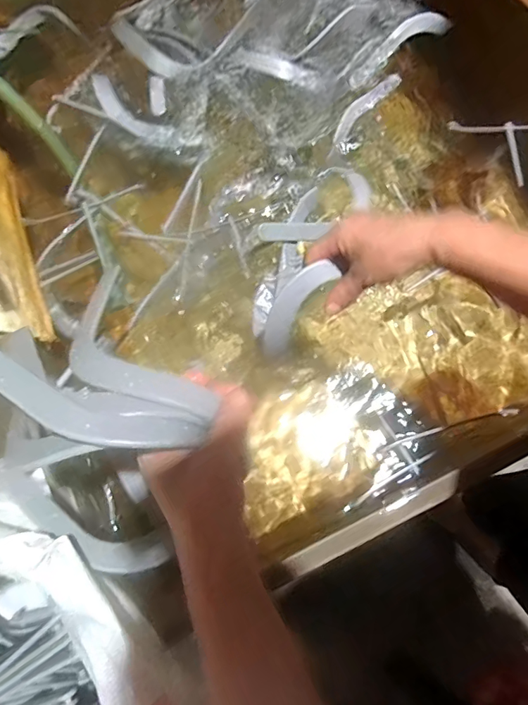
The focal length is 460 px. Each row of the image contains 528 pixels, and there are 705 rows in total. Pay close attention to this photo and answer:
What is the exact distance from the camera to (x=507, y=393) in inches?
27.79

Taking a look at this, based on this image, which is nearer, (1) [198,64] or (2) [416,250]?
(2) [416,250]

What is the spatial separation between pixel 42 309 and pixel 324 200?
0.393 m

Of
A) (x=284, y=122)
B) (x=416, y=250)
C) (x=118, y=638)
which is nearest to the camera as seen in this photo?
(x=118, y=638)

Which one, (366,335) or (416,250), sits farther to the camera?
(366,335)

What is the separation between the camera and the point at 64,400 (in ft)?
0.932

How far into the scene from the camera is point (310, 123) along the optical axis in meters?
0.652

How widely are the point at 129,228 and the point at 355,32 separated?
1.410ft

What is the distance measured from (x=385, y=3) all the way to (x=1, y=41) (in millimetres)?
582

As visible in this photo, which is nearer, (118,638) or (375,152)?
(118,638)

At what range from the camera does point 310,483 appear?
0.679 m

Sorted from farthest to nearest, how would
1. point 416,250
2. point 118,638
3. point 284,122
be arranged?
point 284,122
point 416,250
point 118,638

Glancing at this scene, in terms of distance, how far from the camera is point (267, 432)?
2.242 feet

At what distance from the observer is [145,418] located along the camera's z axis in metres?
0.288

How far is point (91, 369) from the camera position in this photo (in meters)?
0.309

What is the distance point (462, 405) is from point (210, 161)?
1.663 ft

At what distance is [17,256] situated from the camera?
1.890ft

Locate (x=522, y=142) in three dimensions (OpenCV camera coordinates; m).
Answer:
(0.377, -0.307, 0.677)

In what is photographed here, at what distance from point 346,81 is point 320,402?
0.476 meters

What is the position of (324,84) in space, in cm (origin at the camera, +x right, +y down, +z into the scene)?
(8.9, -39.6, 68.6)

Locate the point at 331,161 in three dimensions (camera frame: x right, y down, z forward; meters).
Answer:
(0.097, -0.274, 0.663)

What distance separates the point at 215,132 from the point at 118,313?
0.302 meters

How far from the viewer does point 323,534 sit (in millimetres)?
661
